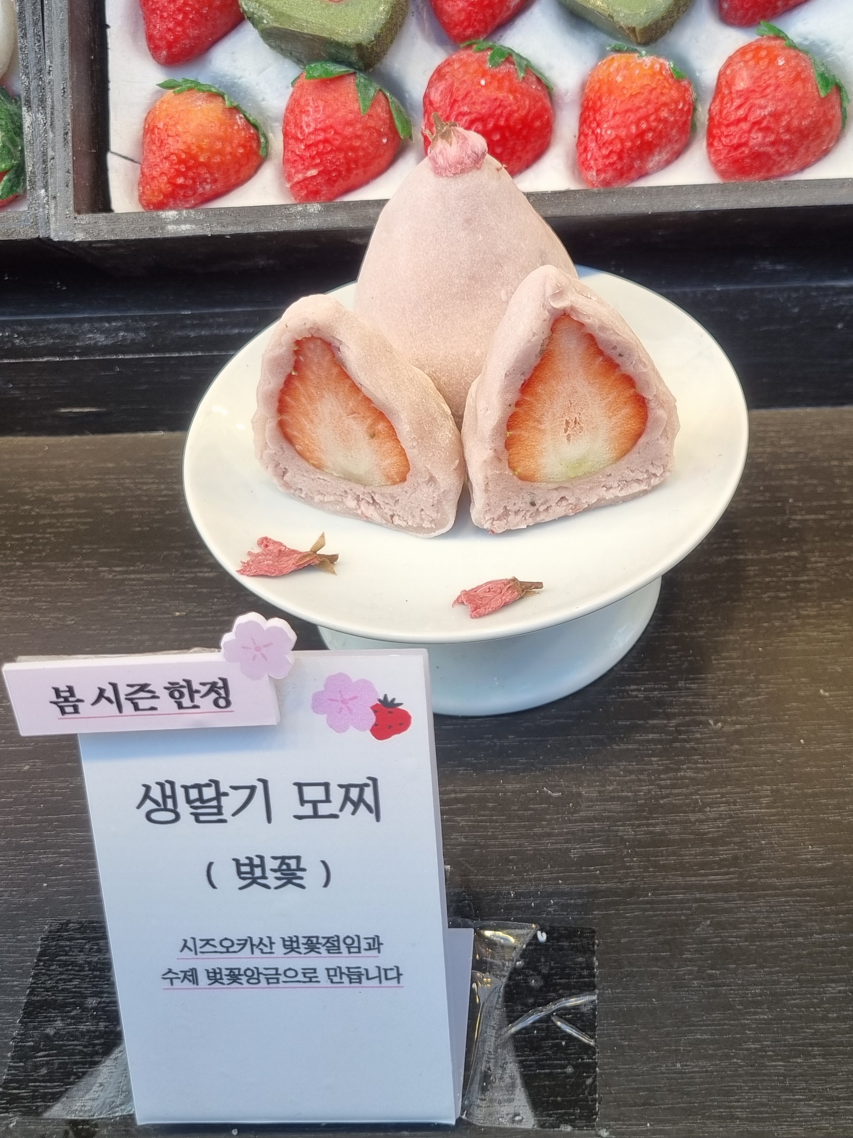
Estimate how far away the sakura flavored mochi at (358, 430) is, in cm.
32.7
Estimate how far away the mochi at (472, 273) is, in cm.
34.5
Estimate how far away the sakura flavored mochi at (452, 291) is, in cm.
34.5
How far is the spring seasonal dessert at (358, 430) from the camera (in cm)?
32.7
